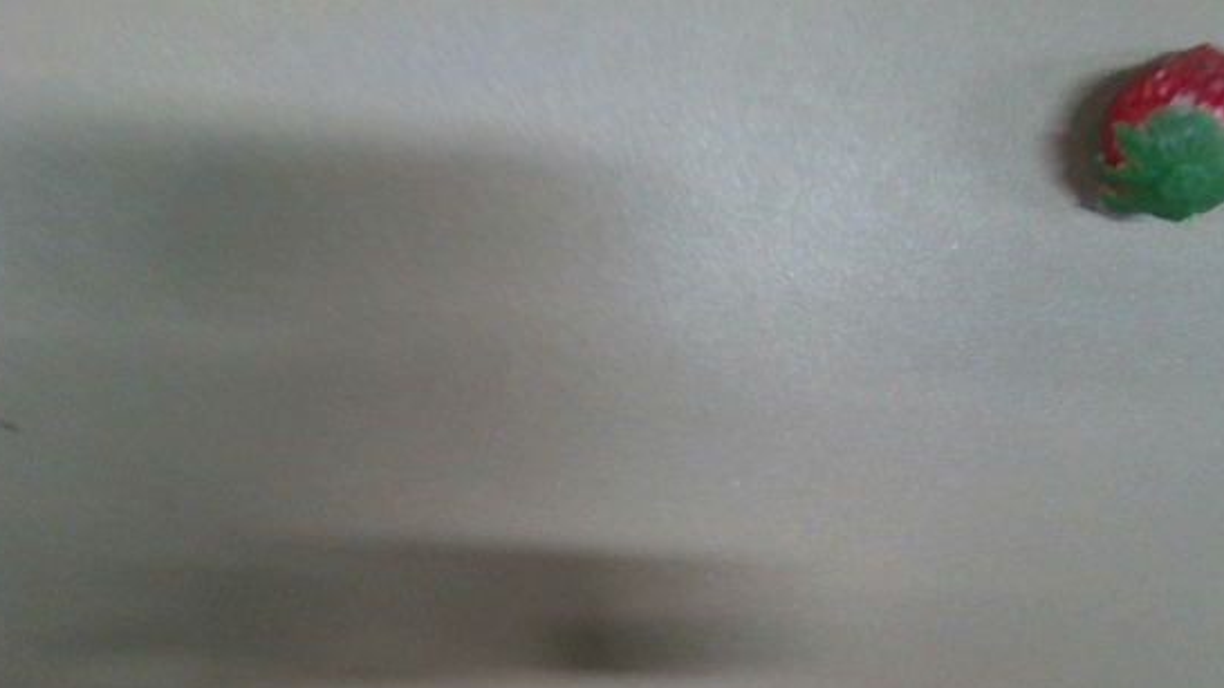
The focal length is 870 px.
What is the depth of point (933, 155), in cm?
19.3
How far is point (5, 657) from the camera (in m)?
0.204
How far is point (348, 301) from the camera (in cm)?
18.9
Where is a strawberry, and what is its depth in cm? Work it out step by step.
Pixel: (1189, 126)
Endpoints: (1182, 53), (1192, 214)
Apparent span = sqrt((1192 - 1182)^2 + (214 - 53)^2) = 161 px
Real span ≈ 3.3 cm
Depth = focal length * real span / apparent span = 870 * 3.3 / 161 = 17.8 cm
